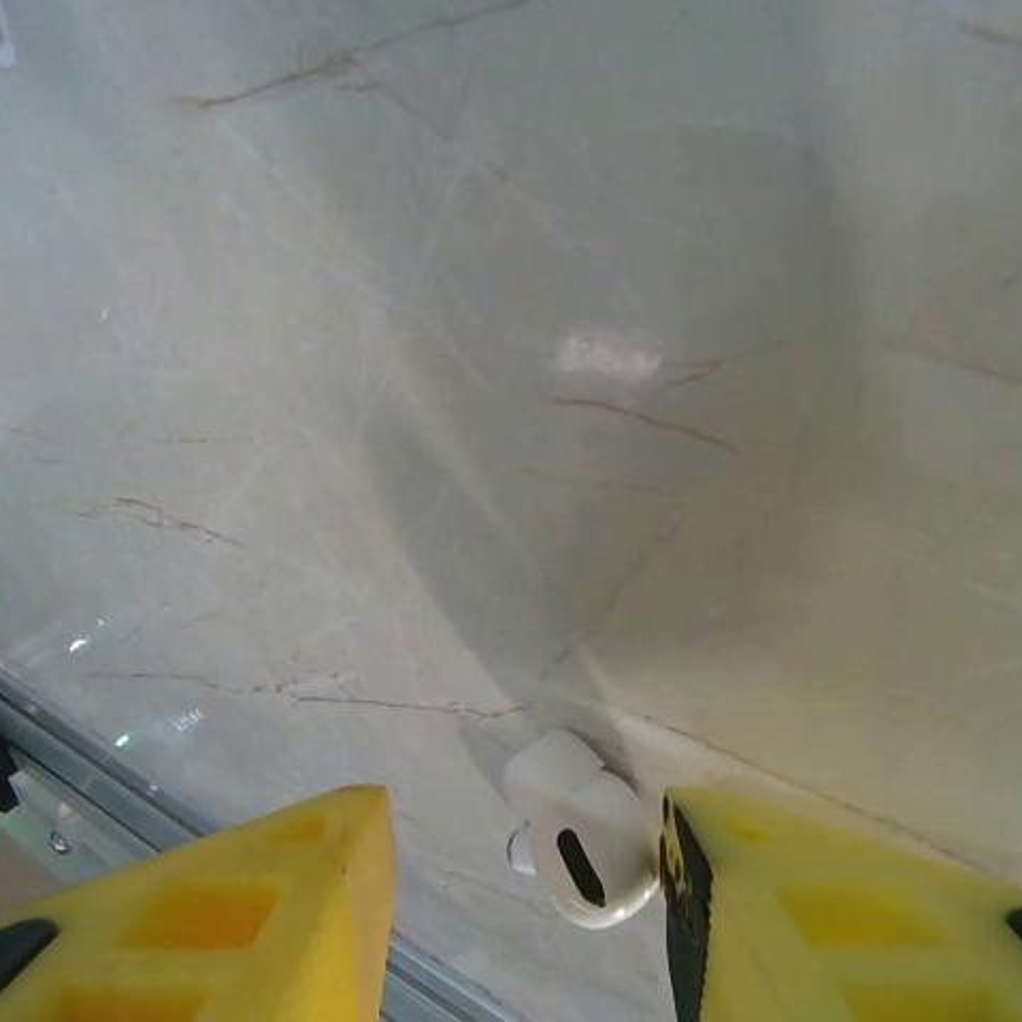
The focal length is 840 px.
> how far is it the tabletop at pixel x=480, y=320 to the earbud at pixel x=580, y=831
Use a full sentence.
The distance of the tabletop from the earbud is about 60 millimetres.
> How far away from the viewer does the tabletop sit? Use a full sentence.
The estimated depth of the tabletop from the camera is 81 millimetres.
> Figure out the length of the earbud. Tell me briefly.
The maximum extent of the earbud is roughly 23 millimetres.
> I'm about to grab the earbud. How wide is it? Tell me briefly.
The width of the earbud is 16 millimetres.
